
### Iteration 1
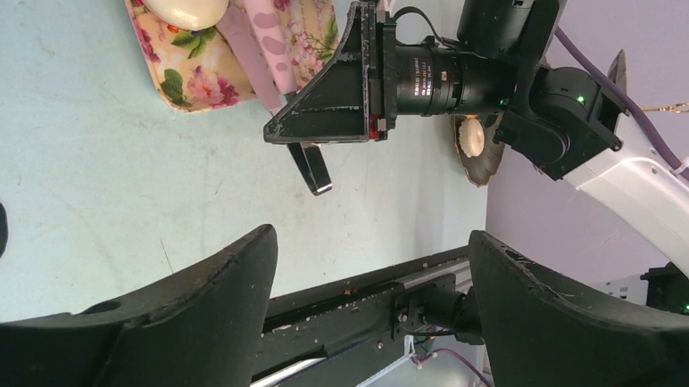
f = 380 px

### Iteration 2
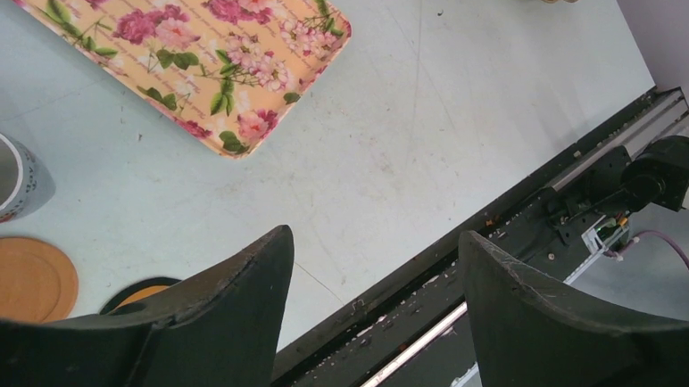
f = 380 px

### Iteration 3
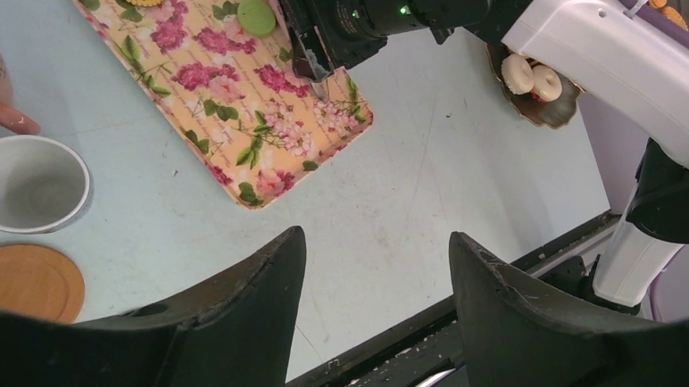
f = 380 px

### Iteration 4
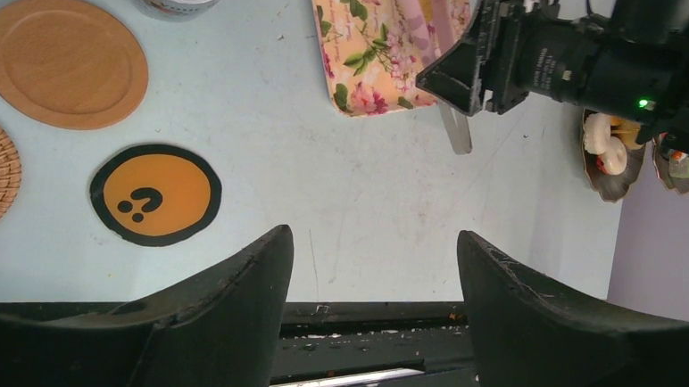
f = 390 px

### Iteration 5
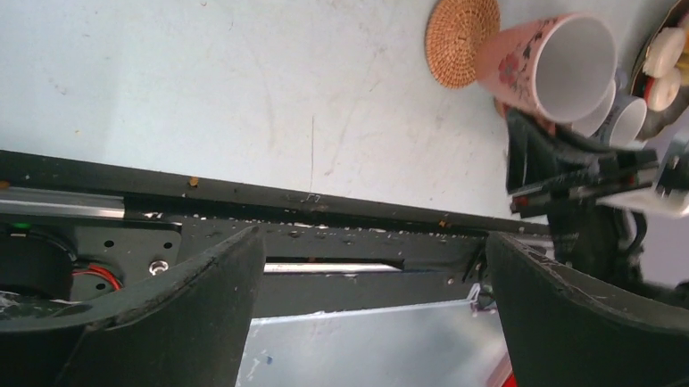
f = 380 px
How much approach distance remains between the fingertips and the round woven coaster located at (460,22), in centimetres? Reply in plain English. The round woven coaster located at (460,22) is 28.1 centimetres ahead.
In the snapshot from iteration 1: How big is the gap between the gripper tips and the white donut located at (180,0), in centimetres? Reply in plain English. Around 24.5 centimetres, I'd say.
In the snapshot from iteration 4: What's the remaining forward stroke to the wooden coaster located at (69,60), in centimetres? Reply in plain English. Approximately 15.6 centimetres.
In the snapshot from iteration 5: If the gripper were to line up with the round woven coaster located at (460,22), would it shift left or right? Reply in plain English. Right for the round woven coaster located at (460,22).
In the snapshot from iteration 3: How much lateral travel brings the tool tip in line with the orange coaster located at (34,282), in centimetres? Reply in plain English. Around 28.6 centimetres to the left.
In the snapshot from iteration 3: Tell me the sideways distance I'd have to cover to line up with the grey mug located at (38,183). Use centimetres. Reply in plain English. Roughly 28.1 centimetres to the left for the grey mug located at (38,183).
